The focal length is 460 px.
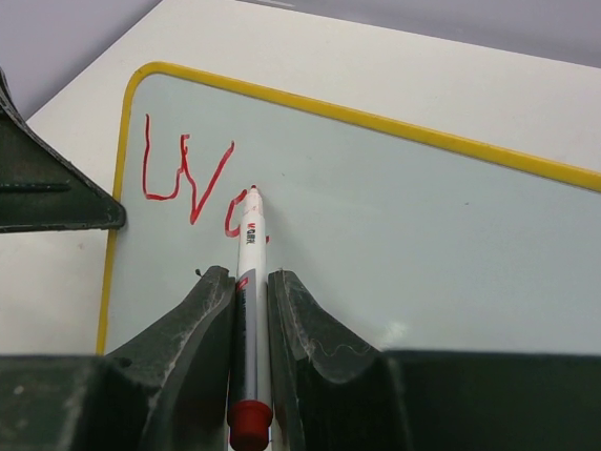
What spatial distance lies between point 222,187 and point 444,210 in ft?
0.36

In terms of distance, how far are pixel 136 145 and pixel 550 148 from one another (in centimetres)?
41.6

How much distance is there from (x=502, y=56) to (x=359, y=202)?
0.48 m

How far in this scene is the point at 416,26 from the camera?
63.8 centimetres

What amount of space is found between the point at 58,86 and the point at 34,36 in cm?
7.5

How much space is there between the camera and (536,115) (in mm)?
512

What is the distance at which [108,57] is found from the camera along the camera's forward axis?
64.8 cm

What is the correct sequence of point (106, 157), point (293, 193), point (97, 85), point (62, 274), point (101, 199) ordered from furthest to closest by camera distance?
1. point (97, 85)
2. point (106, 157)
3. point (62, 274)
4. point (101, 199)
5. point (293, 193)

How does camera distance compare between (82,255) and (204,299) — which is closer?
(204,299)

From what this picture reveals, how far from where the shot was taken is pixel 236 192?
0.750ft

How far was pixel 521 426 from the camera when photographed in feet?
0.10

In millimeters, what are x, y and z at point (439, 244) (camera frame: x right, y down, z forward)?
(56, 8, 189)

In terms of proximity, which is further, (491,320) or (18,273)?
(18,273)

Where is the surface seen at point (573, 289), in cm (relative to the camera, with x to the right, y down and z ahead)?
(9.7, 2.3, 17.1)

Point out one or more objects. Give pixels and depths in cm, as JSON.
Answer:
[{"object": "white marker", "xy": [250, 254], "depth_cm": 15.0}]

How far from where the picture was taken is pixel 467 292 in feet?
0.61

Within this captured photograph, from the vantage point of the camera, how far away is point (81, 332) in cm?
39.6

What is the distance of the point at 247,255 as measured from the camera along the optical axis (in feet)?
0.49
